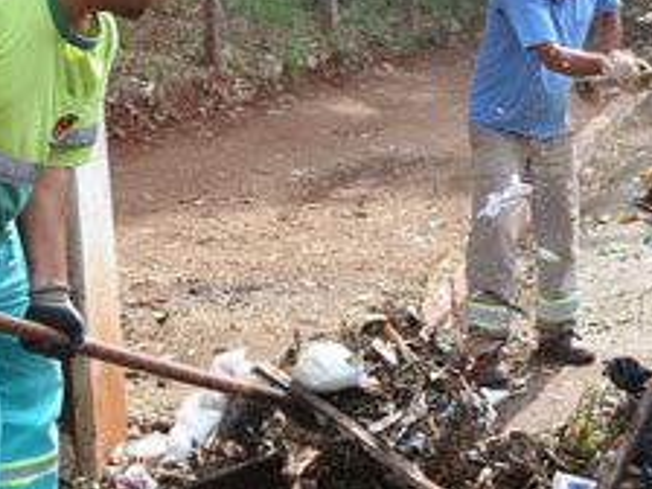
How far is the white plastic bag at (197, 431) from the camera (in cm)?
376.8
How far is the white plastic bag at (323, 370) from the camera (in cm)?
340.0
